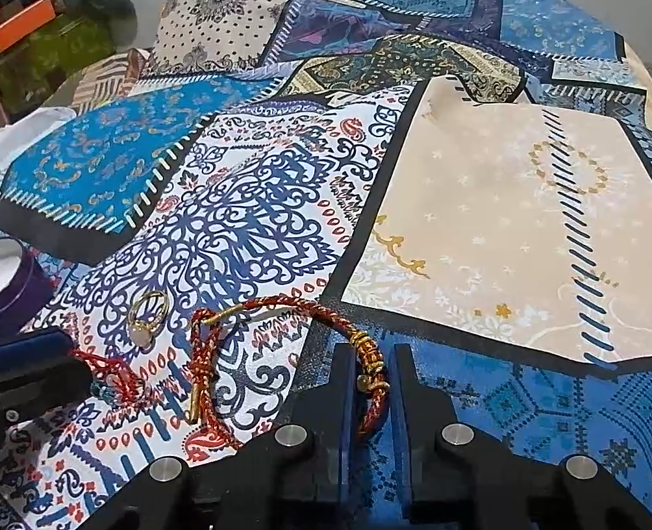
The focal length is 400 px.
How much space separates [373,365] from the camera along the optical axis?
119 mm

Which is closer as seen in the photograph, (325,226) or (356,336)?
(356,336)

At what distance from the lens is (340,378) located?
98mm

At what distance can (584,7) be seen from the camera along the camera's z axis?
0.972 m

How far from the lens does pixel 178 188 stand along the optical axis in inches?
10.26

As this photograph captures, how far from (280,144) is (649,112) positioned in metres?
0.459

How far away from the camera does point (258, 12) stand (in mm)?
520

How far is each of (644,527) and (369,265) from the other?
0.424ft

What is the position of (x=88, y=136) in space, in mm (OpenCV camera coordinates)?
(-229, -120, 320)

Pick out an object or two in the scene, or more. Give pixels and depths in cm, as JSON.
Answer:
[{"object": "patchwork bedspread", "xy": [508, 219], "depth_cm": 18.1}]

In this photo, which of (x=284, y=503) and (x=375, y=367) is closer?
(x=284, y=503)

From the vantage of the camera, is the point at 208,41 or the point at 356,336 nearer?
the point at 356,336

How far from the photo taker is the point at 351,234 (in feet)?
0.558

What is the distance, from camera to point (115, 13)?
1.292 metres

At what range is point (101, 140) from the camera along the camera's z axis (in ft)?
1.049

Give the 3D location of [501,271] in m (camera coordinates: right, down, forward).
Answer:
(0.072, 0.003, 0.154)

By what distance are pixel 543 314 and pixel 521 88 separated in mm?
274

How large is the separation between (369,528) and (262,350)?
6.8 cm
